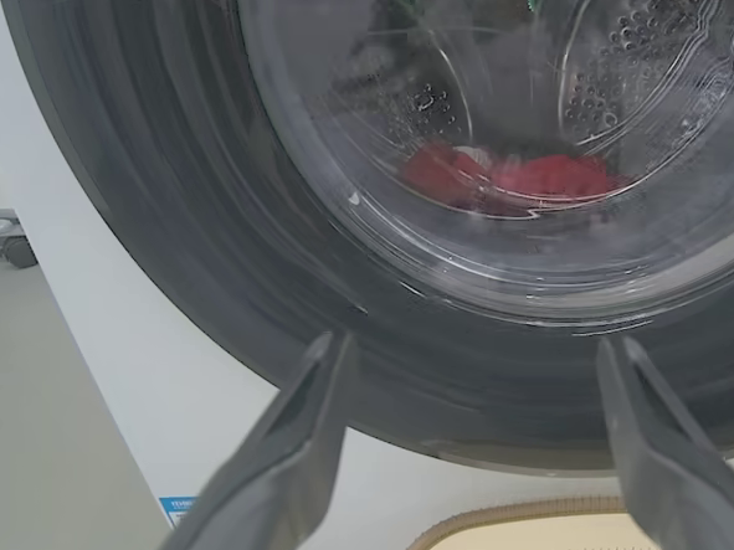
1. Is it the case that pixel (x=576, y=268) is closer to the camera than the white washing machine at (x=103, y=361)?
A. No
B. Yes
B
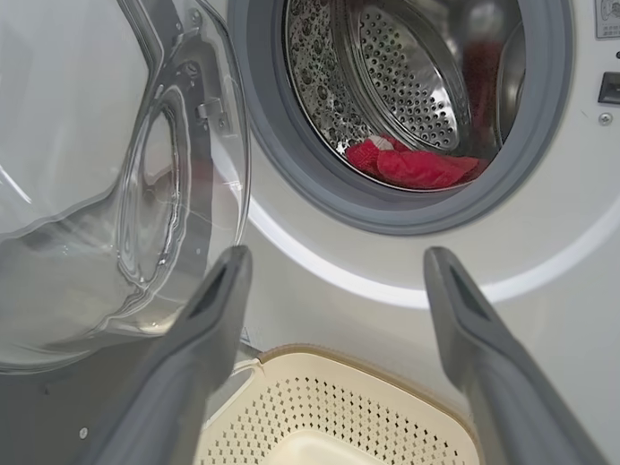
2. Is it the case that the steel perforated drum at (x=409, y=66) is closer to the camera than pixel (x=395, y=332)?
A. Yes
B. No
B
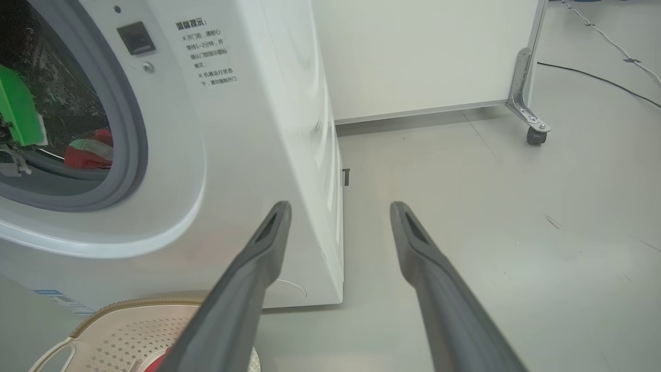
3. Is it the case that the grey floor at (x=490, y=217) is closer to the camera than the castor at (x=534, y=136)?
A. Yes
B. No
A
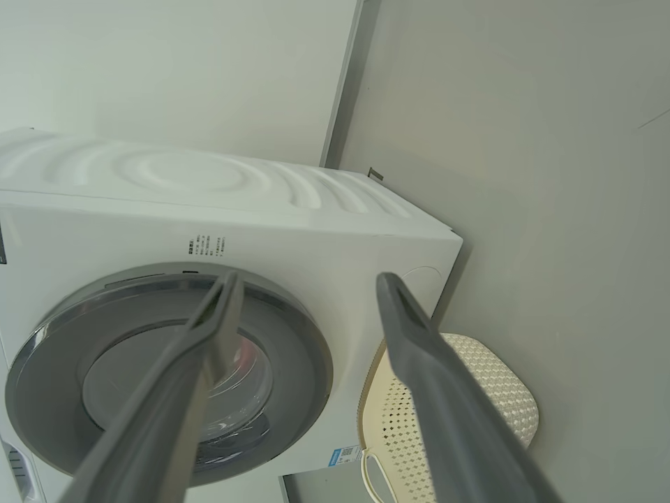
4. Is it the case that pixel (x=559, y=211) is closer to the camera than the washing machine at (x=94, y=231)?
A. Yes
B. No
B
